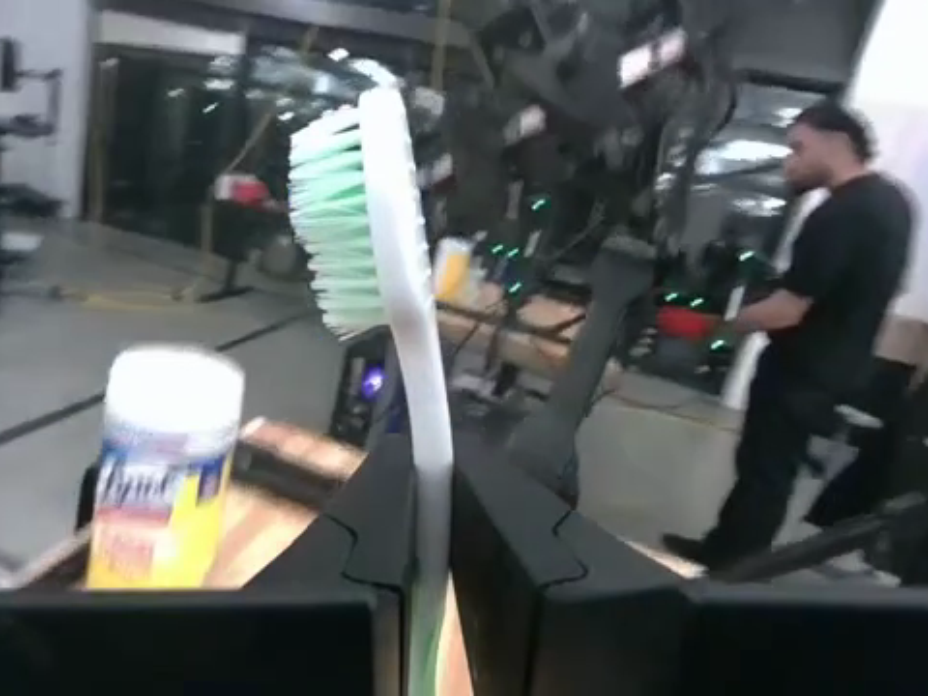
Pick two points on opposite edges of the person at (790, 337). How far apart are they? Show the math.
Real size ≈ 44.2 cm
Edge pixels: (733, 320), (868, 362)
Size in the image = √((868 - 733)² + (362 - 320)²) = 141 px
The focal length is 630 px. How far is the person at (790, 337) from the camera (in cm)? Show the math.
Depth = focal length × real size / size in the image = 630 × 44.2 / 141 = 197.5 cm
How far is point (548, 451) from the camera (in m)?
0.664
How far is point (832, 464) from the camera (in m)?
2.147
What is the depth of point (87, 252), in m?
4.962
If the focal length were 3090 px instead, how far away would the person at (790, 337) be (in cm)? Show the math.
Depth = focal length × real size / size in the image = 3090 × 44.2 / 141 = 968.6 cm
